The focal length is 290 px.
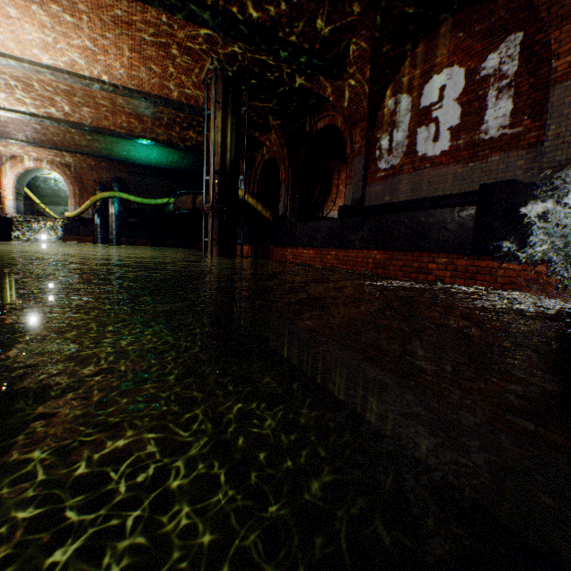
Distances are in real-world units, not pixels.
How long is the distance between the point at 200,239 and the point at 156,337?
8.33 metres

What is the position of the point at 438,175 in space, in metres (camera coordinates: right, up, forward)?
(3.73, 2.68, 7.01)

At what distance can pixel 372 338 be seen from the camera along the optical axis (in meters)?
5.95

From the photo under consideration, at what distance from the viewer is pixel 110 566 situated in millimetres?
4069

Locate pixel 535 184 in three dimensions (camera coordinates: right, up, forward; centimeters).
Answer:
(457, 184, 527)

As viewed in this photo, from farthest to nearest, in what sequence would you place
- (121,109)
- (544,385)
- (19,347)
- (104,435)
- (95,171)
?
(95,171) > (121,109) > (19,347) > (104,435) > (544,385)

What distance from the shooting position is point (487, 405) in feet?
13.3

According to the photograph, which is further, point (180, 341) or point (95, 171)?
point (95, 171)

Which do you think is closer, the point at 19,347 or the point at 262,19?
the point at 262,19

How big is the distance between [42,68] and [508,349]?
13.8 metres

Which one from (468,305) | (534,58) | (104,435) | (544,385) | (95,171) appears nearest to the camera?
(544,385)

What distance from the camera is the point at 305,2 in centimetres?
635

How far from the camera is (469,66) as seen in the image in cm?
635

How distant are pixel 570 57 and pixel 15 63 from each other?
539 inches

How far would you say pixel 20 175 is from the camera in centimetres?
2037

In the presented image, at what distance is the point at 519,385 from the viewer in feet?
12.2

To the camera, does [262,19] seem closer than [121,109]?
Yes

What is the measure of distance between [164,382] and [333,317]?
6.11m

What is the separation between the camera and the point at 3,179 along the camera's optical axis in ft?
63.3

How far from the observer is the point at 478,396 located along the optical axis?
4.15 m

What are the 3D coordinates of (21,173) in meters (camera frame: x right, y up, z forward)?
(-18.72, 7.91, 20.29)

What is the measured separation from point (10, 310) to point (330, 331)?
52.3ft

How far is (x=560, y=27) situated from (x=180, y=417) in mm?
10837
